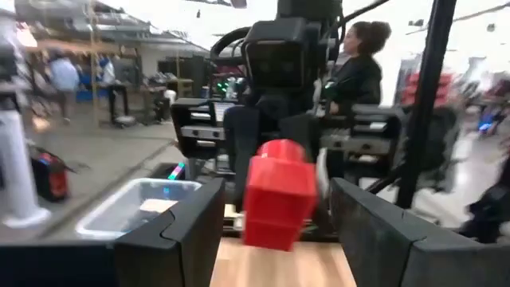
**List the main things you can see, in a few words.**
Red object, gripper fingers, clear bin, robotic equipment, people, fire extinguisher

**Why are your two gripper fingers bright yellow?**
My gripper fingers aren't yellow; they look dark grey or black.

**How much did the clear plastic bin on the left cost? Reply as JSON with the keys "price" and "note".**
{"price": null, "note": "The price can't be told from the photo."}

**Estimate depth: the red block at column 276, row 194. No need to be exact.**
About 0.11 m.

